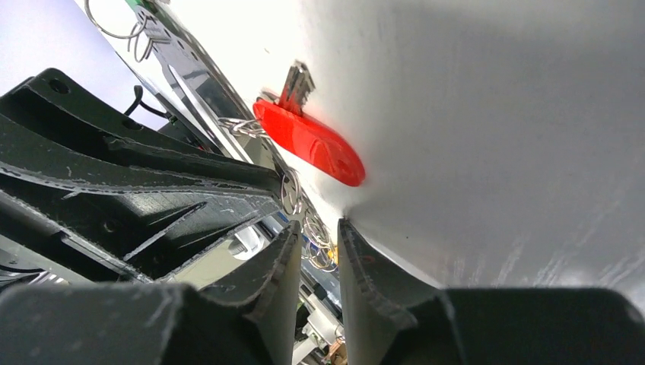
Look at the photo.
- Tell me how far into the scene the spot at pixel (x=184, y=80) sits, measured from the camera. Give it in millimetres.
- Roughly 189 mm.
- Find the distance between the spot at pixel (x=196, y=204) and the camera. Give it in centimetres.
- Roughly 16 cm.
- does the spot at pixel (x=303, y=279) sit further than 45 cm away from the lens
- Yes.
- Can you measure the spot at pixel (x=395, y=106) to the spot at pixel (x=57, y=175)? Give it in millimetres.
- Roughly 139 mm.
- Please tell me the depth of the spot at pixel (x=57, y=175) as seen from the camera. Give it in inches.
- Roughly 5 in.
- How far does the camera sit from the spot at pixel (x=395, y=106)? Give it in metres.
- Roughly 0.06 m.
